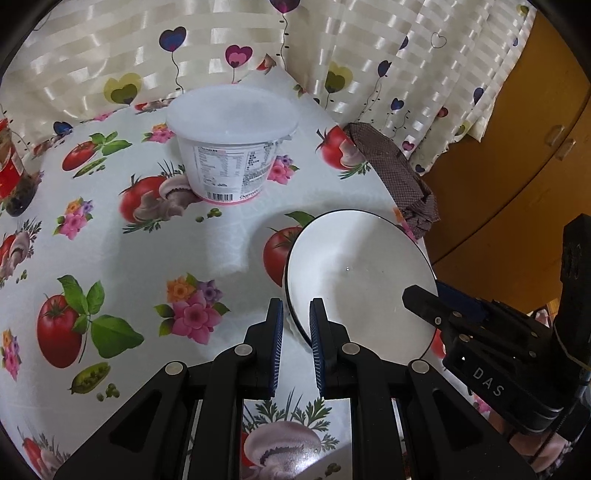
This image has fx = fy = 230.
From the lens, the bowl seen at <355, 273> is about 7.0 inches away.
In the comparison between the spot at pixel <333, 365> and the spot at pixel <229, 315>, the closer to the camera is the spot at pixel <333, 365>.
The spot at pixel <433, 240> lies at roughly 32.9 inches from the camera.
Measured from the camera, the farther of the spot at pixel <226, 63> and the spot at pixel <256, 429> is the spot at pixel <226, 63>.
In this image, the depth of the spot at pixel <399, 184> is roughly 19.7 inches.
